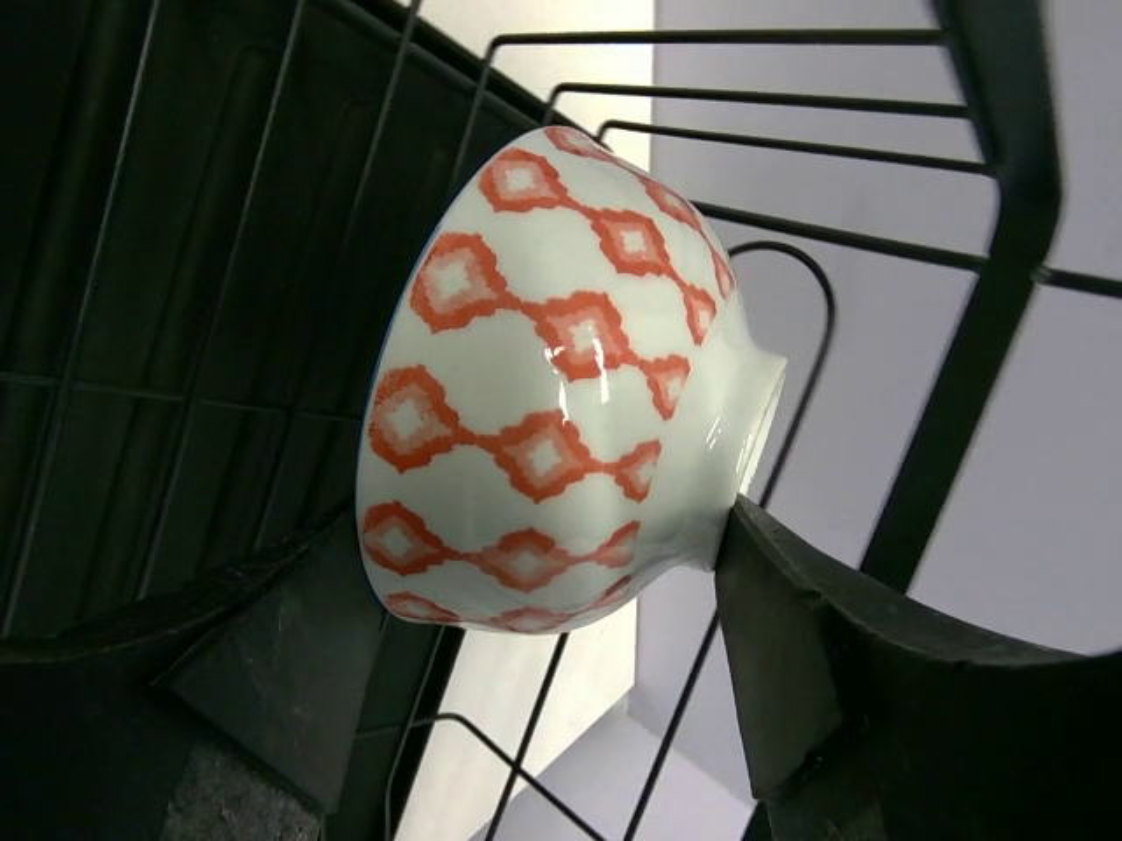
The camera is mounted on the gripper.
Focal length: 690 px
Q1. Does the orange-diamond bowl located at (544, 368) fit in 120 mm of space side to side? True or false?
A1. True.

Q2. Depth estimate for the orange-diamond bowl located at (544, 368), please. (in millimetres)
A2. 106 mm.

